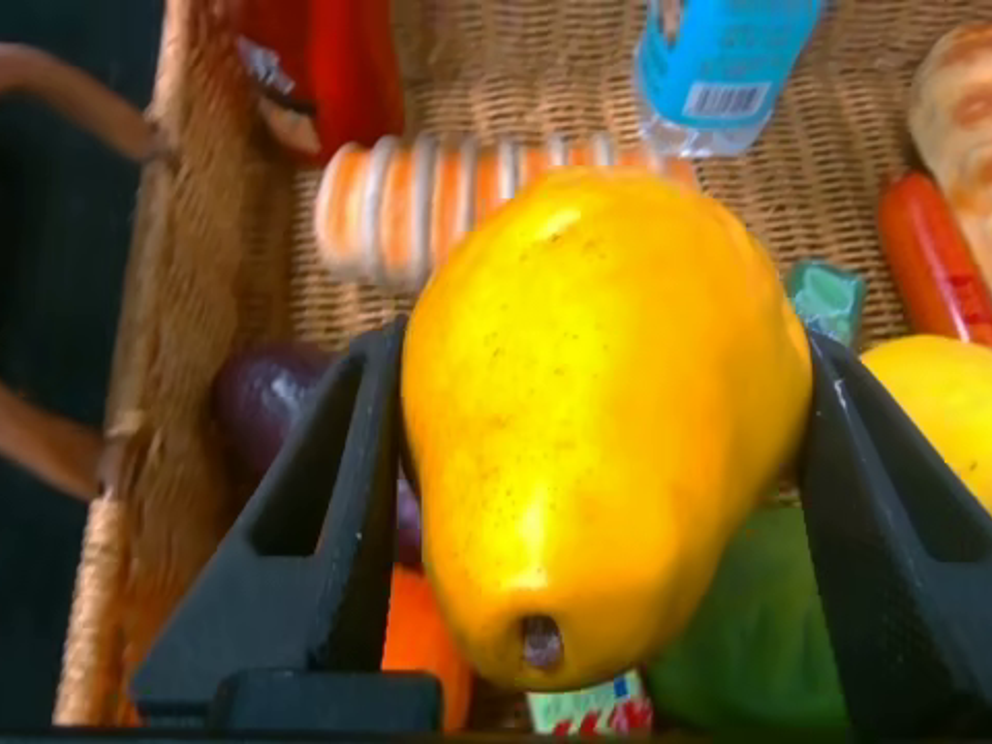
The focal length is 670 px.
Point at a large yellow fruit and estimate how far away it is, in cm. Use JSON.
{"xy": [604, 370], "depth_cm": 8.6}
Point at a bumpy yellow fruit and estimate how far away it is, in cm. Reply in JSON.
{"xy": [986, 406], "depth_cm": 18.9}
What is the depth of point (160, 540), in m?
0.18
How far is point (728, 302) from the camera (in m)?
0.10
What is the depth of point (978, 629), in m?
0.08
